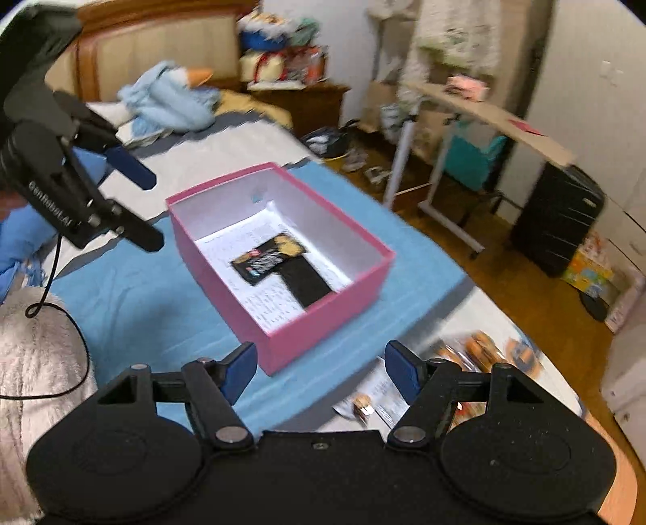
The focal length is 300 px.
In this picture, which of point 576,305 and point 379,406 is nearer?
point 379,406

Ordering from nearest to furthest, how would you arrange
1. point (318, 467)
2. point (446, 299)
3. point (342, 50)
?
point (318, 467), point (446, 299), point (342, 50)

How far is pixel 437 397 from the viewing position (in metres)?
0.071

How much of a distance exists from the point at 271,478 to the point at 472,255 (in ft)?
4.644

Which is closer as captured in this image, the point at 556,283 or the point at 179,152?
the point at 179,152

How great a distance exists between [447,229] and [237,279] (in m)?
1.211

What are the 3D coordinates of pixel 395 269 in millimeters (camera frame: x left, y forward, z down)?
(-133, 523, -17)

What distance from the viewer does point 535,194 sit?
113.1cm

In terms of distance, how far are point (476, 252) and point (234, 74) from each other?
53.75 inches

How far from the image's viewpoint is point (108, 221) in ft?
0.465

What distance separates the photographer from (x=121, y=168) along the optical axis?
7.92 inches

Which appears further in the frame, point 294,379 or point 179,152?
point 179,152

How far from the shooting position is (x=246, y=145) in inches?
31.79

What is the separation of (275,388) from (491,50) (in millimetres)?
1757

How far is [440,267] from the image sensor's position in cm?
53.8

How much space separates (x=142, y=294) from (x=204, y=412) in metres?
0.452

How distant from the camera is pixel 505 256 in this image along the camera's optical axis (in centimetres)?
130.7

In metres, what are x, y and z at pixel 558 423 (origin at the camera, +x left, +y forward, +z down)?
(-0.056, 0.048, 0.034)

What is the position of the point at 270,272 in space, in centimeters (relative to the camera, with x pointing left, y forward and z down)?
(7.8, 47.2, -1.0)

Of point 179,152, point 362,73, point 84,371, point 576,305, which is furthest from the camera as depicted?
point 362,73

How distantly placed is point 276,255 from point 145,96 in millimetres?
800

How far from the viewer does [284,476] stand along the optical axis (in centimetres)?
4.6

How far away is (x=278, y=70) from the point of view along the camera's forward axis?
3.688 feet
